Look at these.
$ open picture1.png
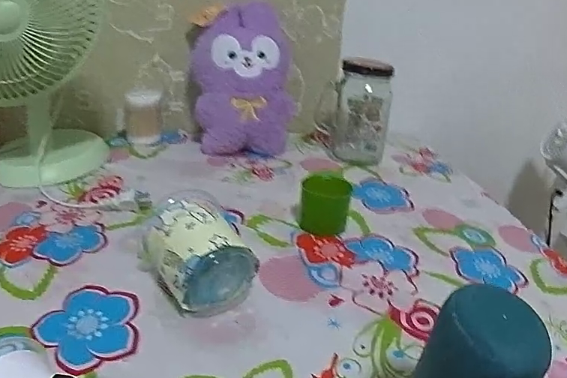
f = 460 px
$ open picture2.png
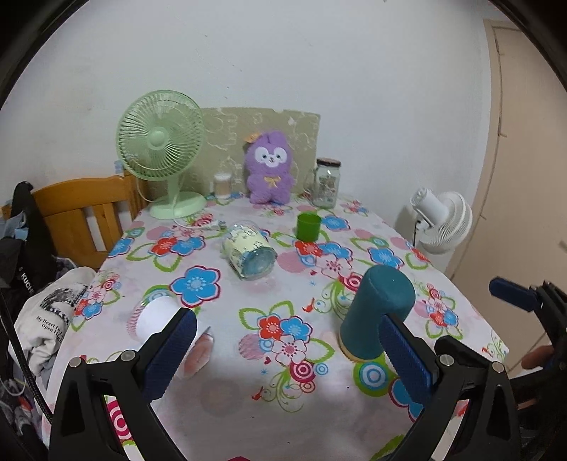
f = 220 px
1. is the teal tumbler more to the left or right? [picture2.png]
Right
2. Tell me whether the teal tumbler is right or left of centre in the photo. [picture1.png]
Right
